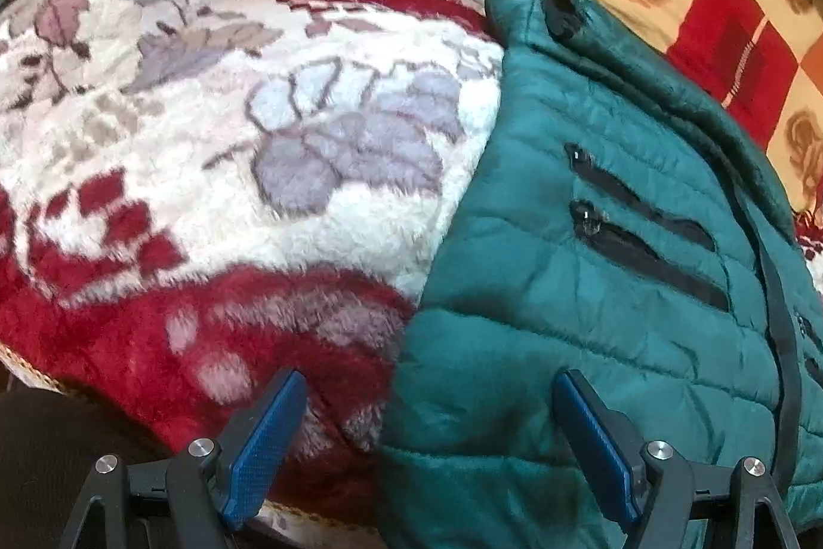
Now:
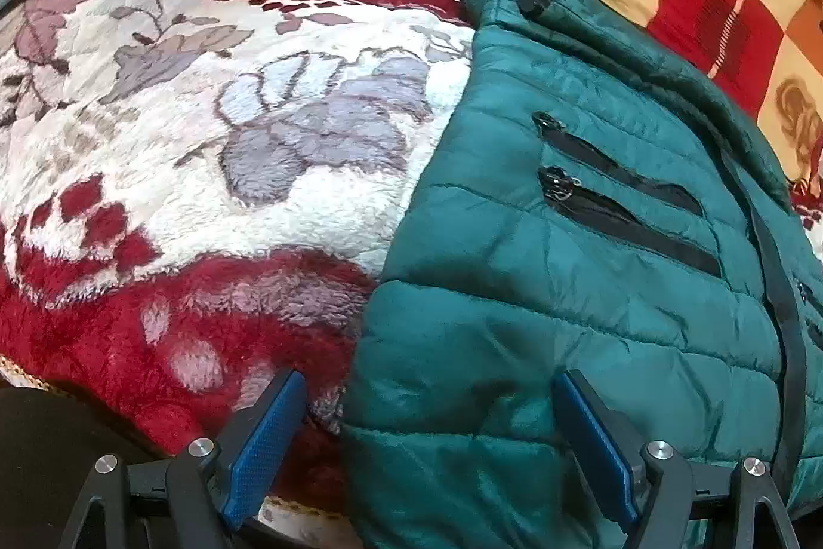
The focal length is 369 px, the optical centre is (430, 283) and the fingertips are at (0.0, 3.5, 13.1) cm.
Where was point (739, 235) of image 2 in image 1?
[747, 270]
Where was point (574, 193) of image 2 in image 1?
[602, 228]
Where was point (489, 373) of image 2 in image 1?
[522, 399]
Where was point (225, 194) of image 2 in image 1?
[257, 202]
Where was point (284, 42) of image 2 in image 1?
[315, 46]
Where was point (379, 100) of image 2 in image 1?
[415, 118]
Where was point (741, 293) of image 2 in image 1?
[746, 328]
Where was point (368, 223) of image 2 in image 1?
[406, 246]
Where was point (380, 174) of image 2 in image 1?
[418, 196]
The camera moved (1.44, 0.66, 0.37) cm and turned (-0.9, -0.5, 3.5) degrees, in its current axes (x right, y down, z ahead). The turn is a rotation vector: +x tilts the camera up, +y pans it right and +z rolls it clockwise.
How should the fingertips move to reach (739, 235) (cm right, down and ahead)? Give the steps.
Same point in image 1: (747, 270)
Lens distortion: too large to triangulate
Depth by eye ≈ 16.2 cm
Right of the camera ≈ 18.6 cm
Down from the camera ≈ -2.9 cm
From the fingertips = (right, down, depth) − fingertips = (18.6, -2.9, 16.2) − (0.0, 3.5, 13.1) = (18.6, -6.4, 3.1) cm
Would the fingertips close on that exact spot? no
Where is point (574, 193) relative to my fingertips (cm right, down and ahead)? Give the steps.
Same point in image 1: (602, 228)
Lens distortion: too large to triangulate
Depth by eye ≈ 14.6 cm
Right of the camera ≈ 6.2 cm
Down from the camera ≈ -3.8 cm
From the fingertips = (right, down, depth) − fingertips = (6.2, -3.8, 14.6) − (0.0, 3.5, 13.1) = (6.2, -7.3, 1.5) cm
Would the fingertips close on that exact spot? no
